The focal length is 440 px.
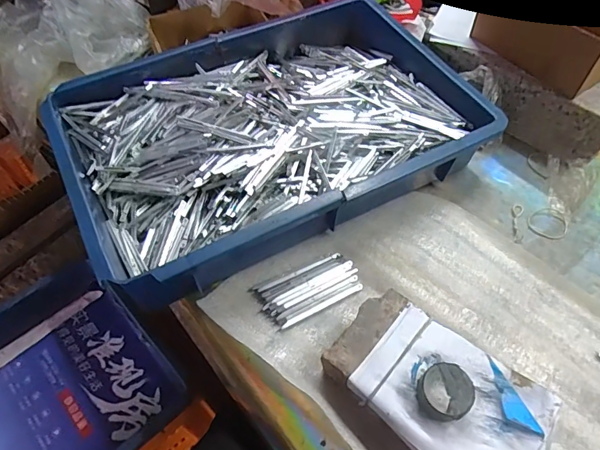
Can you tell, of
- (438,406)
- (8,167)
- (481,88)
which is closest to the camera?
(438,406)

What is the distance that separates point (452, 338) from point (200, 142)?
12.31 inches

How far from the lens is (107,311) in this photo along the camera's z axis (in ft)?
2.249

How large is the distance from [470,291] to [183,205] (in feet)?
0.969

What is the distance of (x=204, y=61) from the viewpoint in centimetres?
52.5

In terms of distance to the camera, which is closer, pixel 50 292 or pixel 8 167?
pixel 50 292

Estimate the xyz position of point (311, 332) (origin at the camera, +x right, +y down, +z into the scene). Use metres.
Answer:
(0.011, 0.099, 0.407)

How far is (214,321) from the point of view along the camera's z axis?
16.21 inches

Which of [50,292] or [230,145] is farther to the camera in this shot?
[50,292]

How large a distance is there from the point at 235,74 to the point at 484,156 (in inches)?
12.38

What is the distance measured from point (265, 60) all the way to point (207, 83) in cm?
8.5

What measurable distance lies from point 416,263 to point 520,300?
101 mm

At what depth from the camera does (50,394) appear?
2.037ft

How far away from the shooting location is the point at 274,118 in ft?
1.608

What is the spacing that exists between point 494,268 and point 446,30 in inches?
11.56

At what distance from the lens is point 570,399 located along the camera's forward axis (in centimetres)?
37.2

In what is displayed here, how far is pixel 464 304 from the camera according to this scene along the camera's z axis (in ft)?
1.358

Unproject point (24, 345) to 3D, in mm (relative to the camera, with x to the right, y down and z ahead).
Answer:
(-403, 177, 652)

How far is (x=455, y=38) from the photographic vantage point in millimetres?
524

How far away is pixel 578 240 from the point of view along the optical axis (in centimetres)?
46.3

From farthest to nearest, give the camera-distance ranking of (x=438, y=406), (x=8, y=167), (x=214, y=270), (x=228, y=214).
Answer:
(x=8, y=167), (x=228, y=214), (x=214, y=270), (x=438, y=406)

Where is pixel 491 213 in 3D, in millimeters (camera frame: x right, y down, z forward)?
(212, -12, 485)

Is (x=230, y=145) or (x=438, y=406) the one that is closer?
(x=438, y=406)
